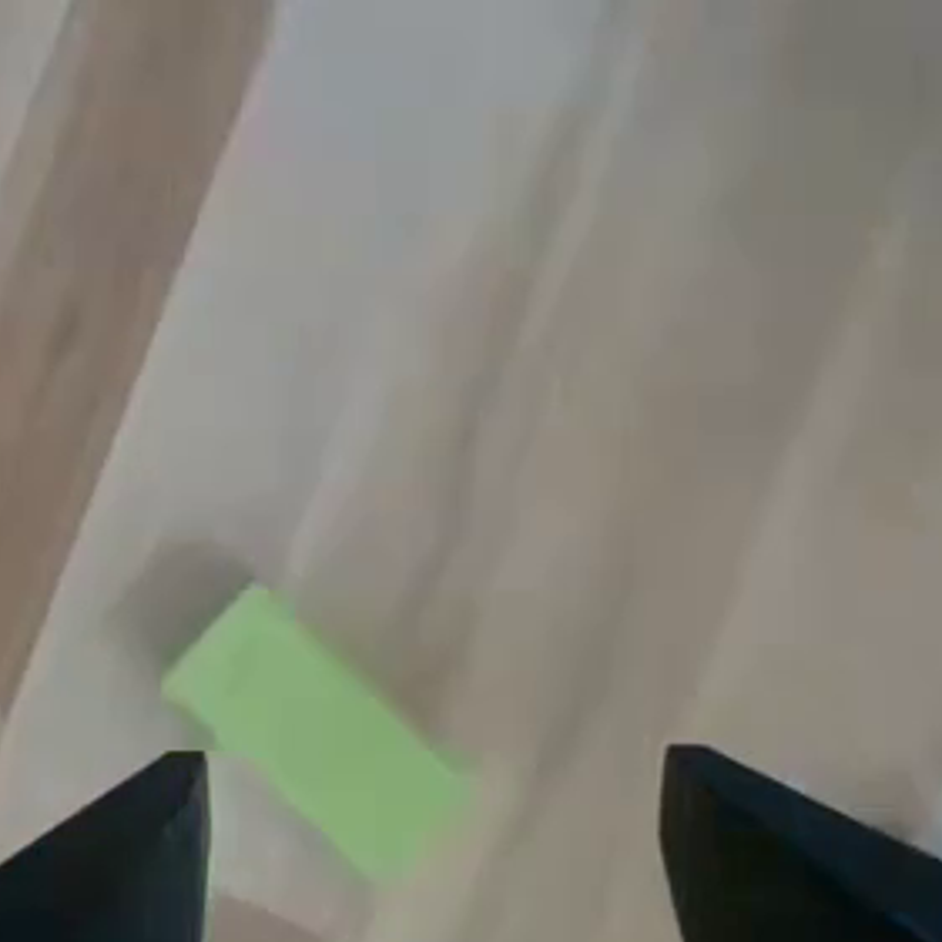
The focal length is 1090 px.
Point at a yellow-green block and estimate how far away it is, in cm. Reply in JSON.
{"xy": [320, 779], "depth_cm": 22.1}
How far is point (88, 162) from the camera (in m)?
0.236
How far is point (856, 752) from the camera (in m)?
0.229
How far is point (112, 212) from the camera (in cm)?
23.6
